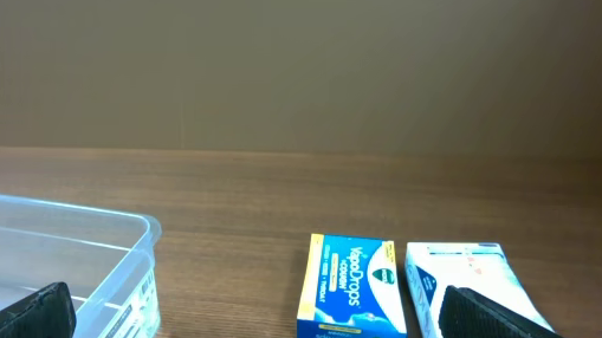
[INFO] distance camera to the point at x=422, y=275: 12.8 inches
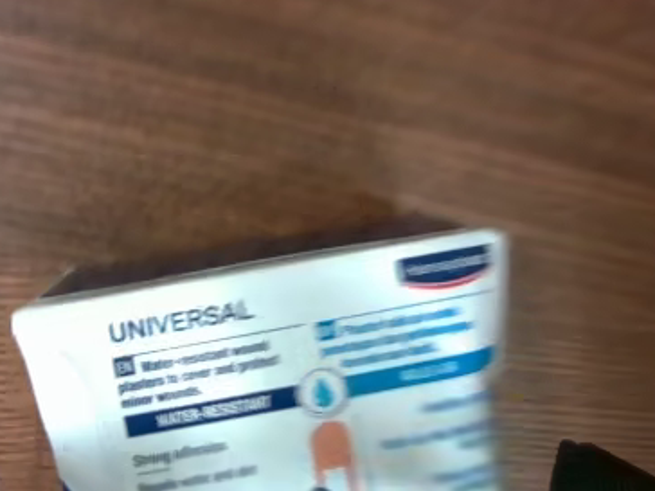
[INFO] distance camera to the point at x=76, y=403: 3.4 inches
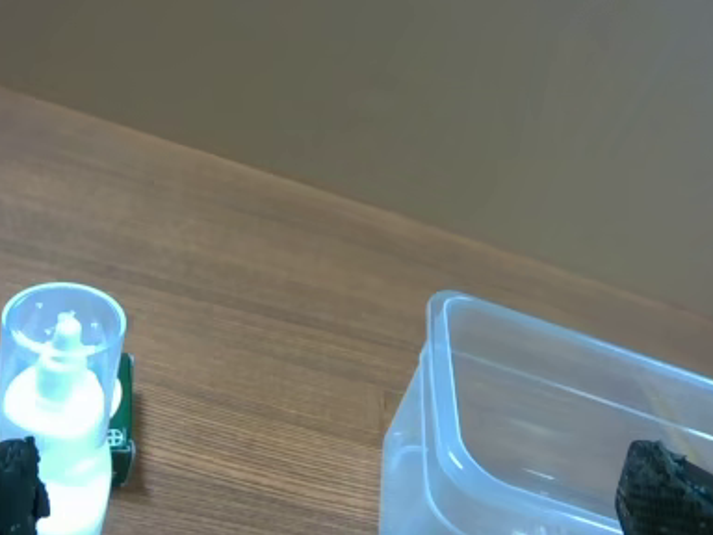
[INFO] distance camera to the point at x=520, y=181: 24.2 inches
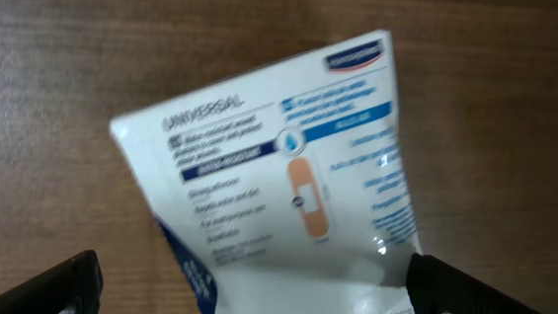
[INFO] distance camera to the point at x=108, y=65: 4.6 inches
